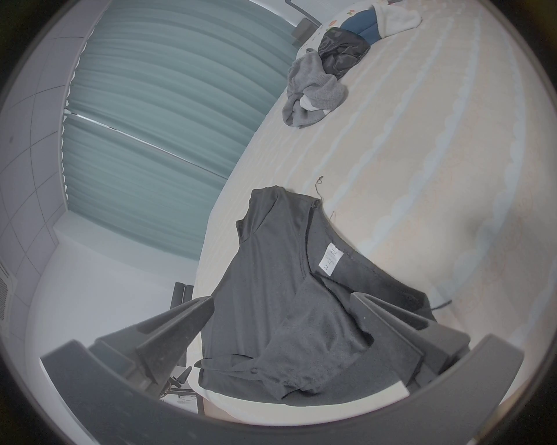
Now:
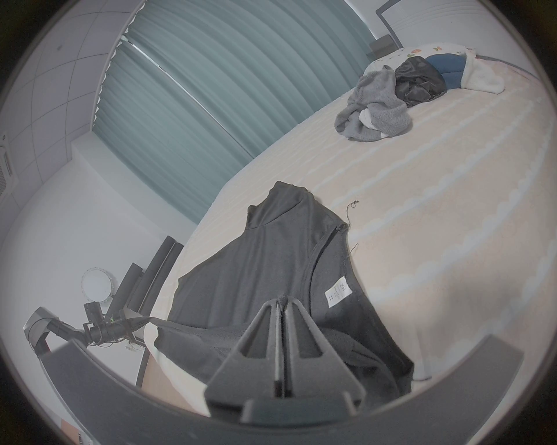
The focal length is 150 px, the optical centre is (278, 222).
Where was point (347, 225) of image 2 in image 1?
[320, 200]
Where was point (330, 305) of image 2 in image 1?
[329, 274]
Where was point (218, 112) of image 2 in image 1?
[178, 149]
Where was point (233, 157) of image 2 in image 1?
[208, 185]
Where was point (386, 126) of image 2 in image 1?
[325, 102]
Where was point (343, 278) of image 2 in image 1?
[331, 244]
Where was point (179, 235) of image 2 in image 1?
[185, 277]
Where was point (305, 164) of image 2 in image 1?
[271, 165]
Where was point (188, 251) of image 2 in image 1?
[199, 287]
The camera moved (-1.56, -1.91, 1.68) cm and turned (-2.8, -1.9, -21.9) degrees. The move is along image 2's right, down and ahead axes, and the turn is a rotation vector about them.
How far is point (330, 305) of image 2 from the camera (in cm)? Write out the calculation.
Match in image 1: (329, 274)
Lens distortion: too large to triangulate
Estimated depth ≈ 13.9 cm
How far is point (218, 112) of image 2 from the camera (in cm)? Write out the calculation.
Match in image 1: (178, 149)
Lens distortion: too large to triangulate
Estimated depth ≈ 122.5 cm
